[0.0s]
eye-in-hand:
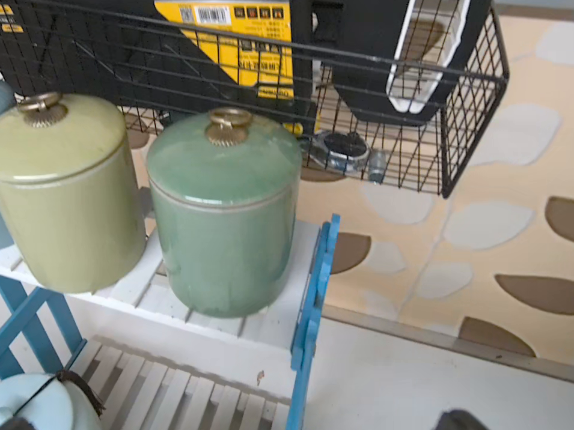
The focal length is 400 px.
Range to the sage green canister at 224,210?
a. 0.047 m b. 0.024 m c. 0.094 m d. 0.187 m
d

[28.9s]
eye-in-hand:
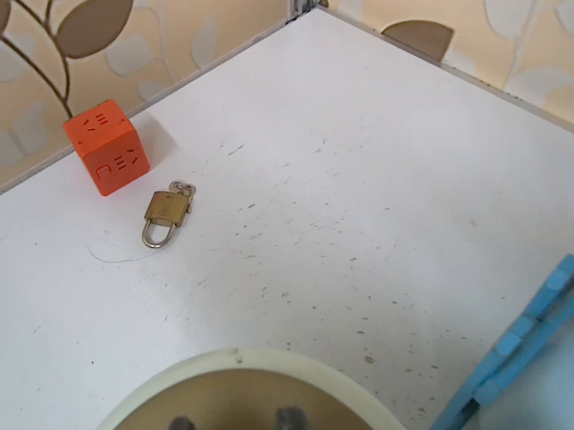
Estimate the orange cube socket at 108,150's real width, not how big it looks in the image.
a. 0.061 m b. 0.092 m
a

